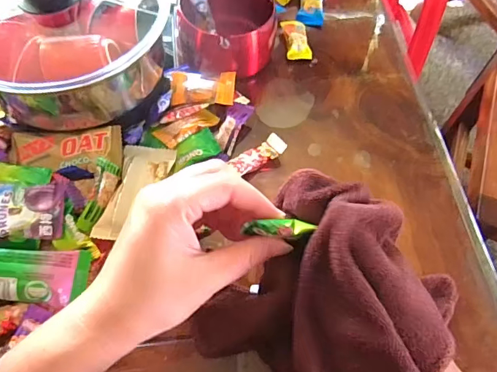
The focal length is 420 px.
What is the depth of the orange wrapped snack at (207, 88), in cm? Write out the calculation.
Edges: (171, 88), (235, 88)
True span ≈ 5.5 cm
Apparent span = 235 - 171 = 64 px
Depth = focal length · true span / apparent span = 420 · 5.5 / 64 = 36.1 cm
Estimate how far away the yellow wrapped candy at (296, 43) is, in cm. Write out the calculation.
Edges: (292, 20), (300, 60)
True span ≈ 4.0 cm
Apparent span = √((300 - 292)² + (60 - 20)²) = 41 px
Depth = focal length · true span / apparent span = 420 · 4.0 / 41 = 41.0 cm
